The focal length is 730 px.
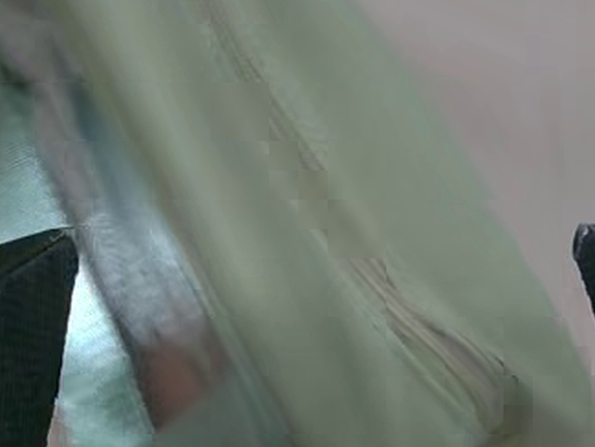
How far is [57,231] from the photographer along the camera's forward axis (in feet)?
0.328

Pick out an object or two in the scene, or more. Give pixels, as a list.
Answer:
- pouch (233, 132)

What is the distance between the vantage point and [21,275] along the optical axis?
8.1 centimetres

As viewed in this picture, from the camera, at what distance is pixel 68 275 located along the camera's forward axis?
0.099 meters

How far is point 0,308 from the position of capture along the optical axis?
0.075m

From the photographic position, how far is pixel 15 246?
9.0 cm

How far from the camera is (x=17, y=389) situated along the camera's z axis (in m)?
0.079
